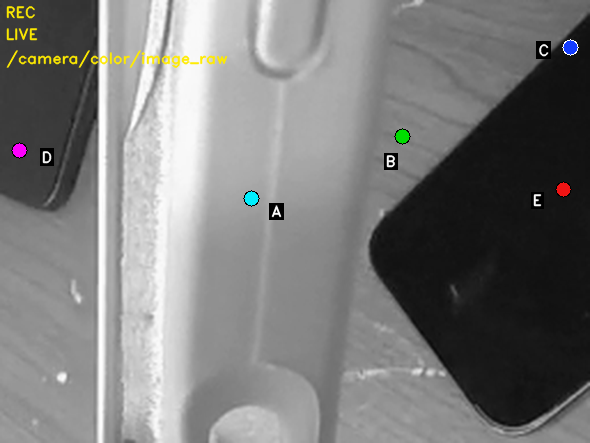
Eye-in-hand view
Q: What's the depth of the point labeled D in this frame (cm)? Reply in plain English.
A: Roughly 35.4 centimeters from the viewpoint.
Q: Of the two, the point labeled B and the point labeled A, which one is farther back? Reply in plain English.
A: It would be the point labeled B.
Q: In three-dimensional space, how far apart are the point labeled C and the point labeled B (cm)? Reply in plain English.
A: About 5.4 centimeters, straight-line.
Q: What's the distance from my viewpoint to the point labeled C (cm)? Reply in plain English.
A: 23.3 centimeters or so.
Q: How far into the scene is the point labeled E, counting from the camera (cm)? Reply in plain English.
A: Around 22.9 centimeters.
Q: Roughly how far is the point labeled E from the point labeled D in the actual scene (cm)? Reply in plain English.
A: 21.8 centimeters
